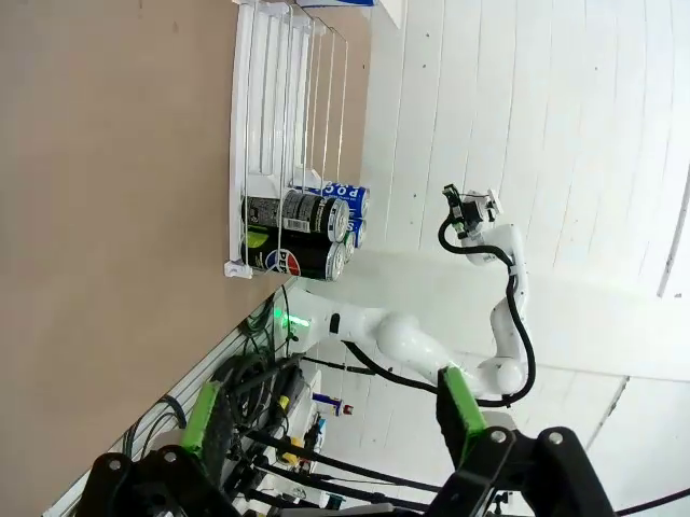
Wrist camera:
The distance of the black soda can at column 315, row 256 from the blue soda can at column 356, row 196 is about 0.164 meters.
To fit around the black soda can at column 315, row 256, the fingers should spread 0.054 meters.
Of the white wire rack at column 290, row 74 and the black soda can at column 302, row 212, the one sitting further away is the white wire rack.
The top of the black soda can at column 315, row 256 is 0.144 meters above the table.
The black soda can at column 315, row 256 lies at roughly 0.493 meters from the camera.
